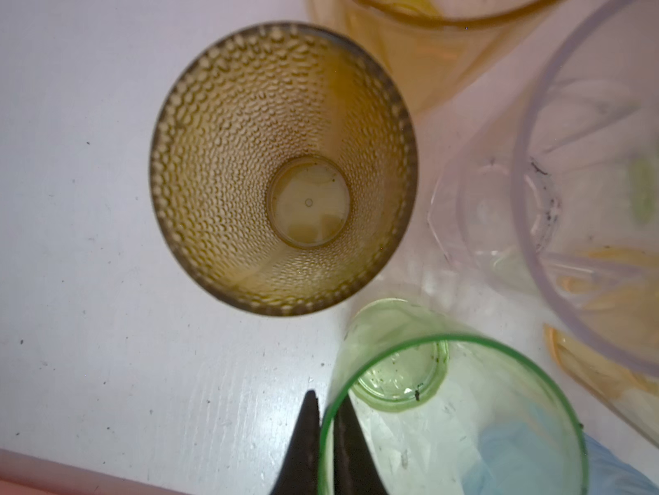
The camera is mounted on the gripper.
Query: What's the depth of the spot at (57,88) in this frame? Answer in a sentence.
Result: The spot at (57,88) sits 0.153 meters from the camera.
Query: Which one's nearer, the spot at (151,341) or the spot at (223,77)? Answer in a sentence.
Result: Of the spot at (151,341) and the spot at (223,77), the camera is closer to the spot at (223,77).
Query: i need the depth for the spot at (608,413)
Answer in a sentence.
Result: By my estimate, the spot at (608,413) is 0.150 meters from the camera.
Query: Is the spot at (126,365) more distant from the camera than 0.086 meters?
Result: Yes
Query: please estimate depth for the spot at (527,331)
Answer in a sentence.
Result: The spot at (527,331) is at a depth of 0.151 meters.
